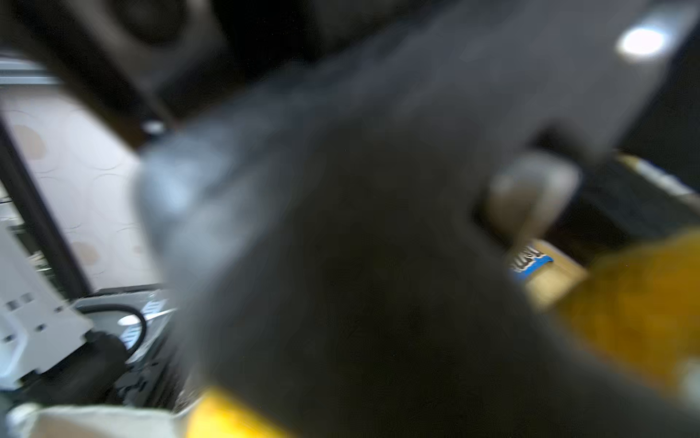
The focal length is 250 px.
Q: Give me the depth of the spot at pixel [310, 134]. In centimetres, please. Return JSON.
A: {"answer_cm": 2.6}
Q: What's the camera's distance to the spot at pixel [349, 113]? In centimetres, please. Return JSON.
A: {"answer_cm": 2.7}
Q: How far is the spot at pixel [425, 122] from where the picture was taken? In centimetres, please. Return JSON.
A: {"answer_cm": 2.7}
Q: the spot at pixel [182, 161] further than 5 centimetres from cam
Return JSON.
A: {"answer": false}
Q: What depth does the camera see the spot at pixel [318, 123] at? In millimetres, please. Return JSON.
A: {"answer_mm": 26}
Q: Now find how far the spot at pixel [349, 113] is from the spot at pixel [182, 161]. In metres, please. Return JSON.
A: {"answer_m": 0.018}
